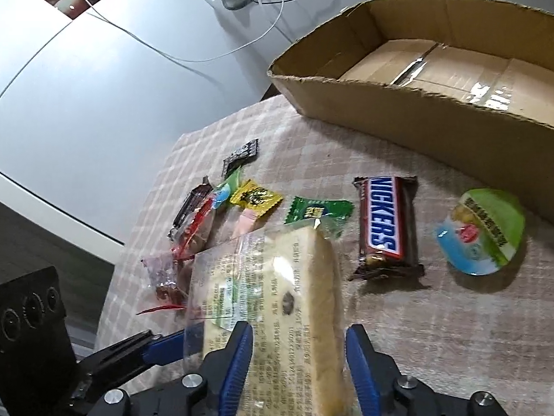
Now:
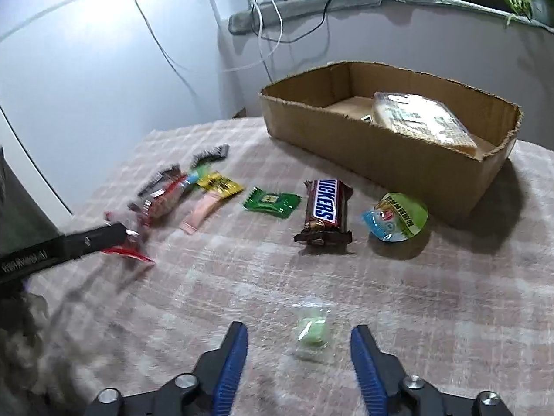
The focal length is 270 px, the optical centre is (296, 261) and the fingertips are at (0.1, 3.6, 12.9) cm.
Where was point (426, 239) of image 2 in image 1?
[522, 254]
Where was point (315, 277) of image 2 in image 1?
[381, 331]
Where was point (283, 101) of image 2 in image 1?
[296, 79]
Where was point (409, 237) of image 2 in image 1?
[502, 266]
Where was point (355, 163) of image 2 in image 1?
[412, 139]
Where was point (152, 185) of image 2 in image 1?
[185, 209]
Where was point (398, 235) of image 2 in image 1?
[486, 263]
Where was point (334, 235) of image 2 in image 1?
[399, 270]
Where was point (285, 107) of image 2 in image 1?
[301, 85]
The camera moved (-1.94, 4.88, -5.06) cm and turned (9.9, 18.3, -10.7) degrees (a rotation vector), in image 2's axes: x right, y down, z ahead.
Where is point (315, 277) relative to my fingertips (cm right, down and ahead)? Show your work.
Match in image 1: (381, 331)
Lens distortion: small
Without the rotation = (381, 331) rotated by (-9.9, -18.3, 10.7) degrees = (276, 387)
Parallax in y = 387 - 277 = 110 px
Pixels from centre = 387 - 261 = 126 px
Depth = (focal length * move down - pixels from centre * move ahead) / parallax = (270 * 4.88 - 126 * (-5.06)) / 110 = (1317.6 - (-637.56)) / 110 = 1955.16 / 110 = 17.8 cm
Right of the camera = (x - centre x) * depth / focal length = (315 - 296) * 17.8 / 270 = 1.3 cm
Down from the camera = (y - centre y) * depth / focal length = (277 - 261) * 17.8 / 270 = 1.1 cm
Offset = (right, down, depth) - fingertips = (1.3, 1.1, 17.8) - (0.1, 3.6, 12.9) = (1.2, -2.5, 4.9) cm
Between the fingers? no
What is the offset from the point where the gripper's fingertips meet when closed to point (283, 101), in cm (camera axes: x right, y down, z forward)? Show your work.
Match in image 1: (296, 79)
Lens distortion: too large to triangulate
Estimated depth ≈ 22.1 cm
Right of the camera ≈ -1.2 cm
Down from the camera ≈ -15.0 cm
Offset = (right, down, depth) - fingertips = (-1.2, -15.0, 22.1) - (0.1, 3.6, 12.9) = (-1.3, -18.6, 9.2) cm
Between the fingers? no
